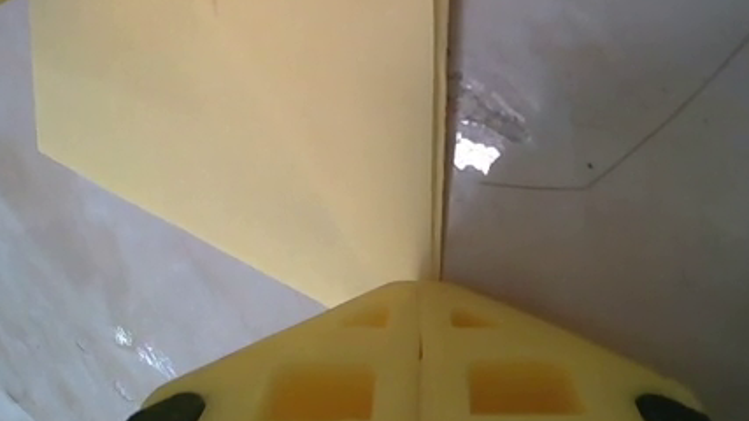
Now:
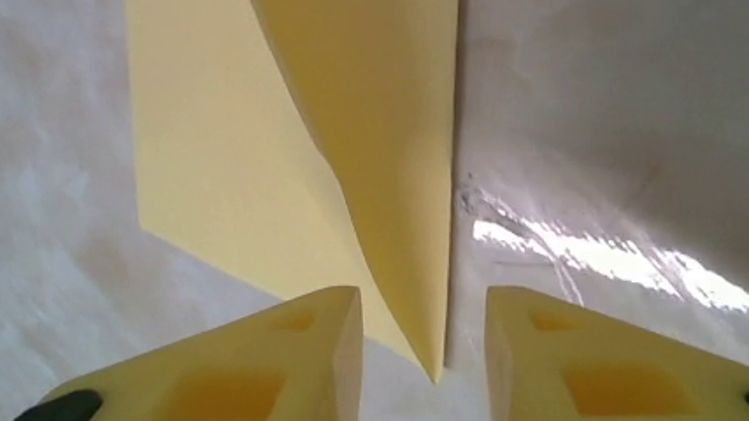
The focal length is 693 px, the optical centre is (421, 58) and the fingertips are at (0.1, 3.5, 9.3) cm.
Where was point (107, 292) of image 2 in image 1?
[12, 203]
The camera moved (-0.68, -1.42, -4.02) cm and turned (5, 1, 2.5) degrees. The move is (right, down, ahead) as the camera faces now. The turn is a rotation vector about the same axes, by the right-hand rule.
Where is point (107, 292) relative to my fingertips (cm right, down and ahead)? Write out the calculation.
Match in image 1: (12, 203)
Lens distortion: small
Without the rotation = (12, 203) rotated by (-5, -1, -2.5) degrees = (-6, 288)
Disparity in x = -6 - 107 = -113 px
Pixels from centre = -6 - 421 = -427 px
Depth = (focal length × move right - pixels from centre × move ahead) / disparity = (693 × (-0.68) - (-427) × (-4.02)) / (-113) = (-471.24 - 1716.54) / (-113) = -2187.78 / (-113) = 19.4 cm
Right of the camera = (x - centre x) × depth / focal length = (107 - 421) × 19.4 / 693 = -8.8 cm
Down from the camera = (y - centre y) × depth / focal length = (292 - 58) × 19.4 / 693 = 6.6 cm
Offset = (right, down, depth) - fingertips = (-8.8, 6.6, 19.4) - (0.1, 3.5, 9.3) = (-8.9, 3.1, 10.1) cm
Between the fingers? no
